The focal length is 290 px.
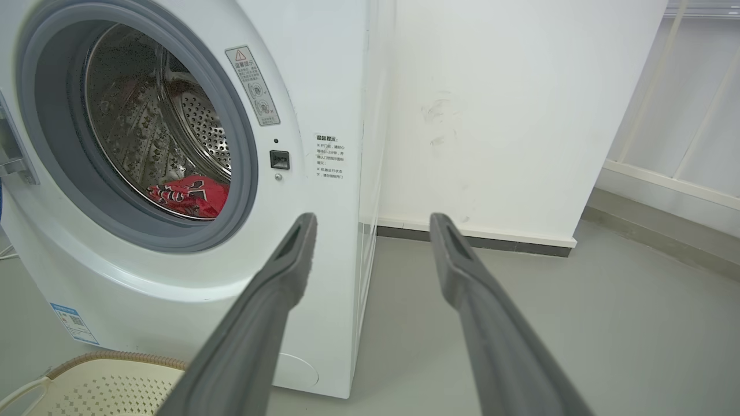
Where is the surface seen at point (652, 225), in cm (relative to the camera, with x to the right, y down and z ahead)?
(119.1, 8.8, 114.3)

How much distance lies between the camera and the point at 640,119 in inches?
46.36

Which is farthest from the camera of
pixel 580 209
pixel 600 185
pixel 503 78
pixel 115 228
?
pixel 600 185

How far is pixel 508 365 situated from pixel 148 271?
22.48 inches

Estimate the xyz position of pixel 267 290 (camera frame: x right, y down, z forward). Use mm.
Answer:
(-27, 23, 76)

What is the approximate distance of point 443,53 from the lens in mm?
778

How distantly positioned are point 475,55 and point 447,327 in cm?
72.9

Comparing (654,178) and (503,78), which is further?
(654,178)

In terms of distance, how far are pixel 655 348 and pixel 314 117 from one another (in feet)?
3.240

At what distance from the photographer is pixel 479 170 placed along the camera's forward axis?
0.905 metres

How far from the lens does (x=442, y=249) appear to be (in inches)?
3.73

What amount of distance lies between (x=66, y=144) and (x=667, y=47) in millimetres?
1830

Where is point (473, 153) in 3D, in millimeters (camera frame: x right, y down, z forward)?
(327, -159, 886)

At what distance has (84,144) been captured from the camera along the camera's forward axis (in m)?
0.441

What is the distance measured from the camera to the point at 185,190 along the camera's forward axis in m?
0.539

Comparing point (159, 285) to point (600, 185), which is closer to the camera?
point (159, 285)

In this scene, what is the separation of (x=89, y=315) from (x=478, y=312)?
0.744 meters

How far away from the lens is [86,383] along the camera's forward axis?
442 millimetres

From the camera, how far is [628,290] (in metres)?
0.862

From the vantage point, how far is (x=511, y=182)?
2.972ft

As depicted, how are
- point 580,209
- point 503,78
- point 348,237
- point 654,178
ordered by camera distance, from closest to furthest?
point 348,237 < point 503,78 < point 580,209 < point 654,178

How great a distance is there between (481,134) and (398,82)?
0.293 meters

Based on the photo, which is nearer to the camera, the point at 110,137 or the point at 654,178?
the point at 110,137
